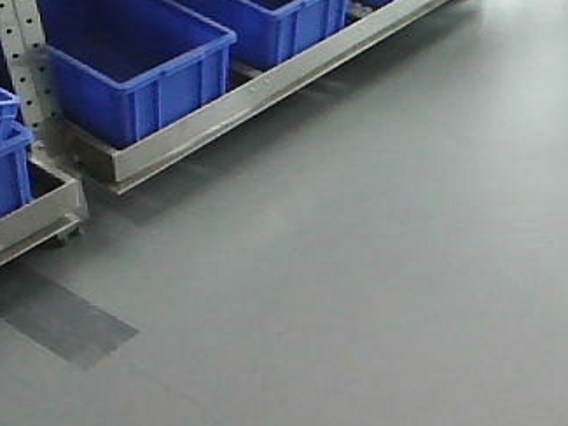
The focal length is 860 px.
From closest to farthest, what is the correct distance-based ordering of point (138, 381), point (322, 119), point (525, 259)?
point (138, 381)
point (525, 259)
point (322, 119)

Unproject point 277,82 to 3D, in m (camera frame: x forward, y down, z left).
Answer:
(2.186, -0.325, 0.016)

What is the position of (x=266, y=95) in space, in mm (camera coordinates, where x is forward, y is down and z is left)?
(2176, -293, 42)

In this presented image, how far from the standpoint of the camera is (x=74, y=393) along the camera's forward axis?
1.566 meters

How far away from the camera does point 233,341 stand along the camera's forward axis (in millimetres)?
1650

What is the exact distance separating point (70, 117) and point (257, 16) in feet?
1.657

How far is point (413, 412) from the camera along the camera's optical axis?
145.0 cm

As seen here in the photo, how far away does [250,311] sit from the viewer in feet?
5.648

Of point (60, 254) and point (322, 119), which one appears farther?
point (322, 119)

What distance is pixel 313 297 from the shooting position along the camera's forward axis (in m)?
1.742

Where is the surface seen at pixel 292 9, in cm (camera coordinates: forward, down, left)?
(210.9, -48.7, -2.3)

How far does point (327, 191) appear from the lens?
2.087 m

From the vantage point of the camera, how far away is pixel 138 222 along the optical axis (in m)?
2.037

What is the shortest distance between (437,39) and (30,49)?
1.478 metres

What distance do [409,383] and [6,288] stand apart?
2.906 feet

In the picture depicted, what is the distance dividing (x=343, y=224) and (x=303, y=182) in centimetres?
21.5

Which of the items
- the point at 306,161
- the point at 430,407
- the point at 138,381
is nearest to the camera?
the point at 430,407

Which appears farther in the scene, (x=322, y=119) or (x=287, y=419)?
(x=322, y=119)

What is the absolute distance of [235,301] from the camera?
5.751 feet

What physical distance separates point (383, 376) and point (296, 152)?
865 millimetres

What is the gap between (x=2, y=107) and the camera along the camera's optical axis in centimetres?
157.2

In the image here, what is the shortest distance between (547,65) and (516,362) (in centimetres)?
133.8

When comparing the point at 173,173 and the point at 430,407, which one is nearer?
the point at 430,407
